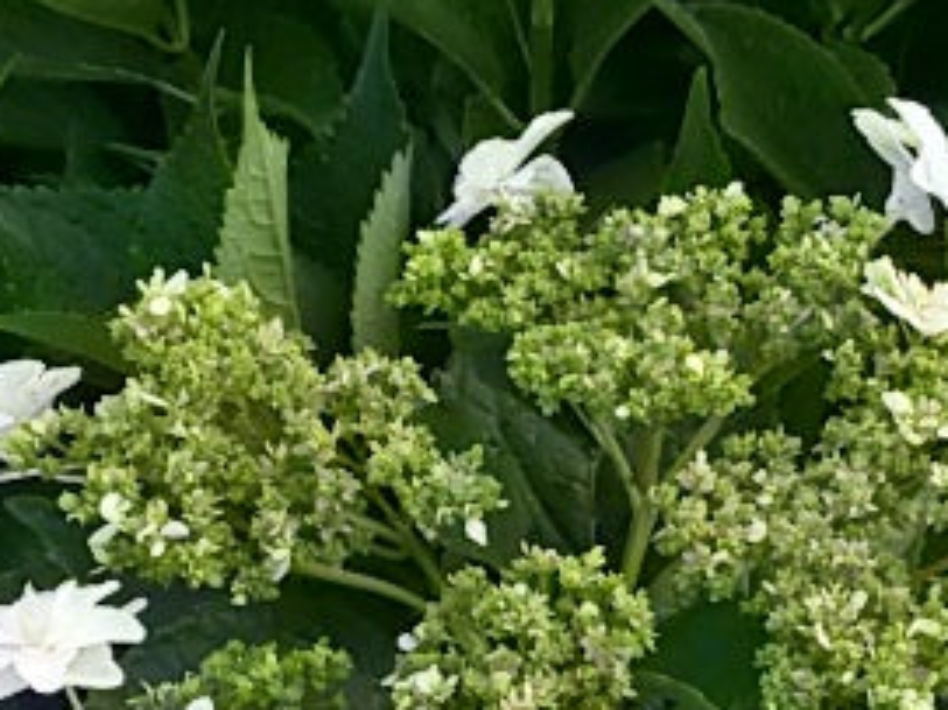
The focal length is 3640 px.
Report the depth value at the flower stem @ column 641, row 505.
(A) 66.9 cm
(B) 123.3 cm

(A)

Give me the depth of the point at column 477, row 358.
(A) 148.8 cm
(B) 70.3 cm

(B)

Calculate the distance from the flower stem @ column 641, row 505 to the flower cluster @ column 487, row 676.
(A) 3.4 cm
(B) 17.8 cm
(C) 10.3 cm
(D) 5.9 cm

(D)

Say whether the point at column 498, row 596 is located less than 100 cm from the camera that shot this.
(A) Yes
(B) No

(A)

